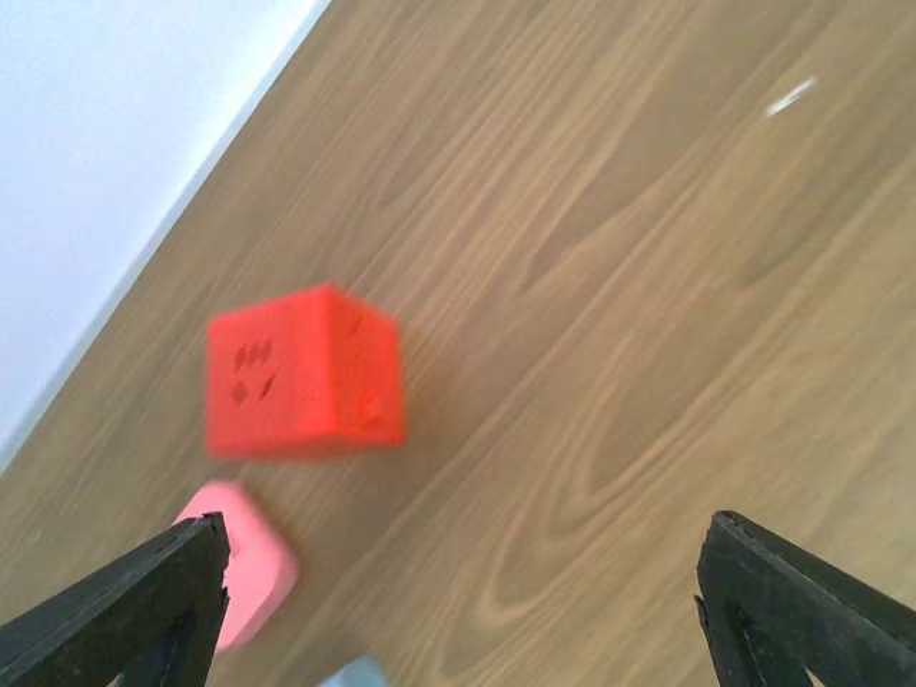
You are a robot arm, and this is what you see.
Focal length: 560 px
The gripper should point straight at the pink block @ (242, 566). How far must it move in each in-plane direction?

9.6 centimeters to the left, then 12.3 centimeters down

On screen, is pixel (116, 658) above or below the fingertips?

below

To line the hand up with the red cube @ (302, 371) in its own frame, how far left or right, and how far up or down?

5.7 centimeters to the left, then 2.4 centimeters down

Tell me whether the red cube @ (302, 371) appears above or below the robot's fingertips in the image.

above

